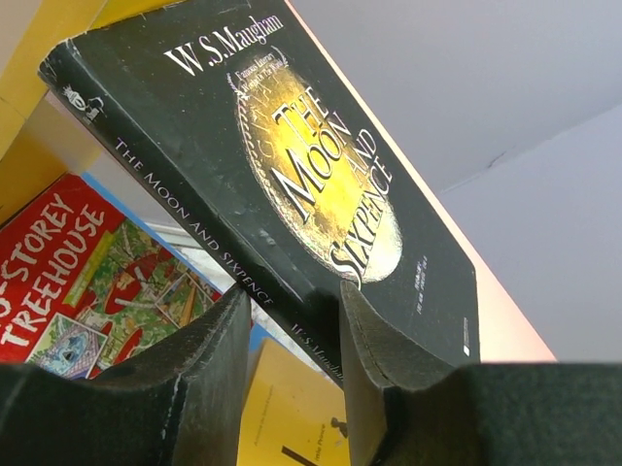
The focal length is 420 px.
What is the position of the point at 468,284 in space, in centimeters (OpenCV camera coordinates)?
(9.6, 3.2, 25.4)

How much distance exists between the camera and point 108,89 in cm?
11.0

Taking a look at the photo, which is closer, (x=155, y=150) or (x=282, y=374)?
(x=155, y=150)

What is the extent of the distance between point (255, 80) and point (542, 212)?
2.094 feet

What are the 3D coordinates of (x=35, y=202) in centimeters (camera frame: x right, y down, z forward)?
(-18.9, -2.1, 28.8)

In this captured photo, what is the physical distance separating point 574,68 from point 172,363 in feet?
2.111

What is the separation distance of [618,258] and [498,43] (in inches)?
13.98

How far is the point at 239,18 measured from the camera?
0.176 meters

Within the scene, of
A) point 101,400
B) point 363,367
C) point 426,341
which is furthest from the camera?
point 426,341

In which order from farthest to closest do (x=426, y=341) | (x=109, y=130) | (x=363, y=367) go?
(x=426, y=341), (x=109, y=130), (x=363, y=367)

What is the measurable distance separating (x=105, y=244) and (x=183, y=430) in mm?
286

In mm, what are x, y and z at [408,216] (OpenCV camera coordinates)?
(53, -9, 228)

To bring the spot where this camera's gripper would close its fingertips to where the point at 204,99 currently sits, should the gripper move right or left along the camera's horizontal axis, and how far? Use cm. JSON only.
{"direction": "left", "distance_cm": 2.9}

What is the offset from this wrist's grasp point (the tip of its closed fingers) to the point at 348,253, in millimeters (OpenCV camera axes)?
(20, -12, 16)

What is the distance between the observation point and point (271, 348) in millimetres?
421

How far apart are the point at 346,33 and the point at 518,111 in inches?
12.16

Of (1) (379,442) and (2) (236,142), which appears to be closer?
(1) (379,442)

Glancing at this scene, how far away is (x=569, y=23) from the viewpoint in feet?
1.578

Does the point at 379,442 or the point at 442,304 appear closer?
the point at 379,442

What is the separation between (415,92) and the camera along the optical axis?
538 mm

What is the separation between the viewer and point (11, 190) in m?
0.209

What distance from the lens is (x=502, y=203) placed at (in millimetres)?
711

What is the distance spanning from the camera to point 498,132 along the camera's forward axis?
2.115 ft

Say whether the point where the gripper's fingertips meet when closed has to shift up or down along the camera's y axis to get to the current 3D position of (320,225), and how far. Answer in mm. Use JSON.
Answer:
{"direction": "up", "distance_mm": 23}

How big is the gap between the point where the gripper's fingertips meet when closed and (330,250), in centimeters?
2.1

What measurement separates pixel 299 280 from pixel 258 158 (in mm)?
45

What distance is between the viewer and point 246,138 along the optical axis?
146 millimetres
